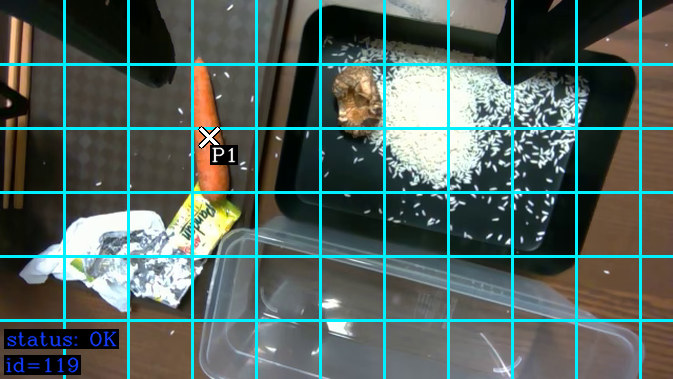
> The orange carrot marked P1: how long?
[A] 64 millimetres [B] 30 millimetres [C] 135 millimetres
C
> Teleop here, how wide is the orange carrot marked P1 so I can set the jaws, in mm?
24 millimetres
